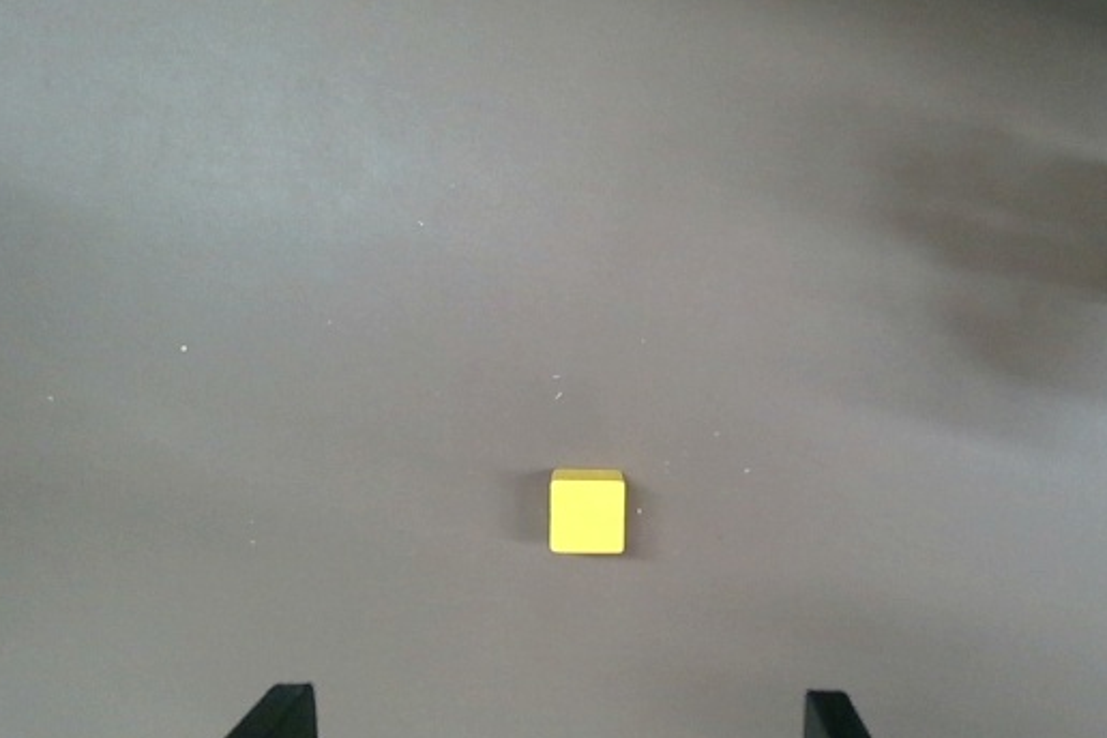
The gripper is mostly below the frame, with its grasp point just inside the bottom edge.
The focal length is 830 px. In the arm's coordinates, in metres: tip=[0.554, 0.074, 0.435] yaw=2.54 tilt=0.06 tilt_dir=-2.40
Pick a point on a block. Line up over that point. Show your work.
Block: pixel (586, 500)
Going straight down, the gripper lands at: (594, 456)
Offset right in the image: about -0.004 m
Offset up in the image: about -0.024 m
Image right, in the arm's axes = (cos(yaw), sin(yaw)) = (cos(2.54), sin(2.54)) = (-0.824, 0.566)
Image up, in the arm's axes = (-sin(yaw), cos(yaw)) = (-0.566, -0.824)
Move = offset right * image right + offset up * image up = -0.004 * (-0.824, 0.566) + (-0.024) * (-0.566, -0.824) = (0.017, 0.018) m
Goal = tip + move = (0.554, 0.074) + (0.017, 0.018) = (0.571, 0.092) m
Distance to move = sqrt(0.017^2 + 0.018^2) = 0.025 m
Lined up before the move (within 0.02 m)? 0.025 >= 0.02, so no
